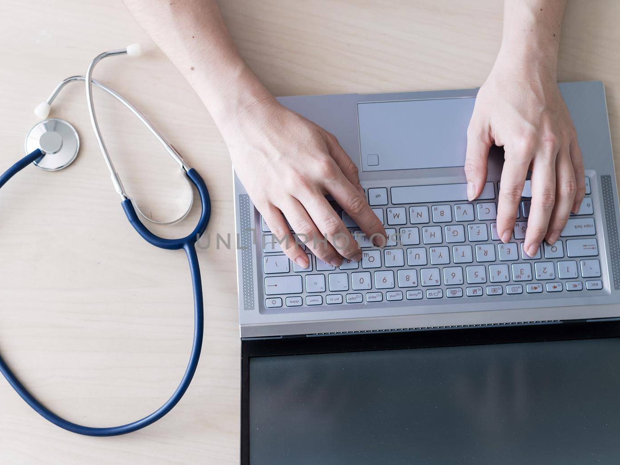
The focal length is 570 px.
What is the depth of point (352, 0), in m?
0.54
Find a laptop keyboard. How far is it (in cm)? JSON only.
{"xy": [438, 254], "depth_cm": 47.8}
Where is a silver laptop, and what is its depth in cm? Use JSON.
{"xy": [436, 228], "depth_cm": 48.2}
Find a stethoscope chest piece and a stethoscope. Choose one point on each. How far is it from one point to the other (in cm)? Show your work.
Stethoscope chest piece: pixel (53, 143), depth ≈ 50.7 cm
Stethoscope: pixel (55, 157), depth ≈ 50.9 cm
Gap across the image ≈ 1.1 cm
Depth gap = 50.9 - 50.7 = 0.2 cm
Straight-line distance = √(gap across the image² + depth gap²) = √(1.1² + 0.2²) = 1.1 cm
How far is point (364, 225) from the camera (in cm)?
47.2
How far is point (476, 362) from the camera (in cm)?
46.2
